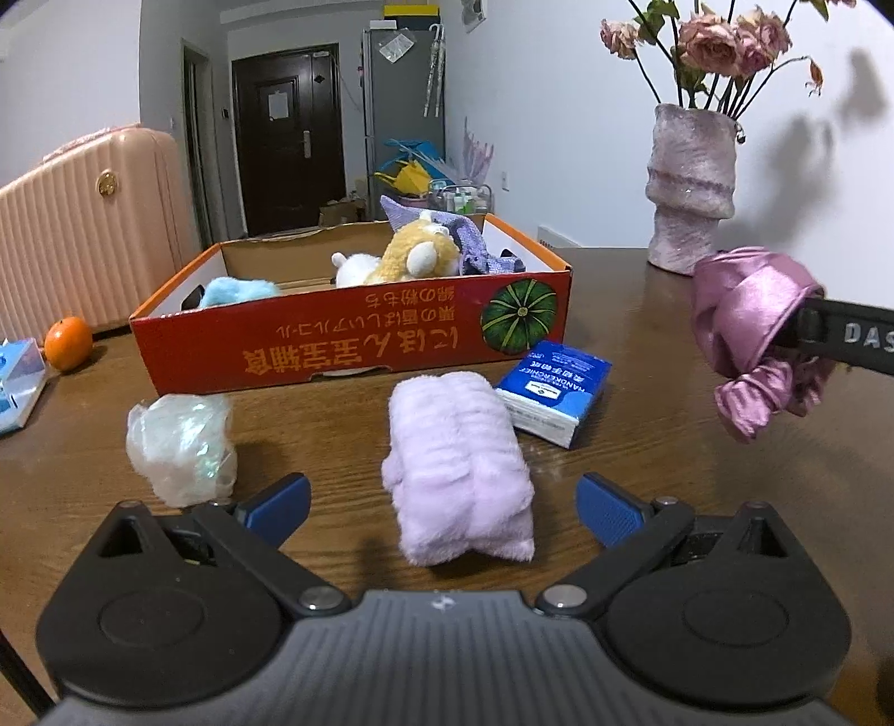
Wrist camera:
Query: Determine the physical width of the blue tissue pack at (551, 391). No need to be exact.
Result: 5 cm.
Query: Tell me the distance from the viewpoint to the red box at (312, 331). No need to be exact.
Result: 27 cm.
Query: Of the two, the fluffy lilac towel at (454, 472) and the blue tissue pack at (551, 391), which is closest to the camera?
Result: The fluffy lilac towel.
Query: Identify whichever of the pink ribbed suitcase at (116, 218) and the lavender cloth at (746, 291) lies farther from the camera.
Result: The pink ribbed suitcase.
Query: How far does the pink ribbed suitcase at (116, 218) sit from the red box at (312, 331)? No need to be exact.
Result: 30 cm.
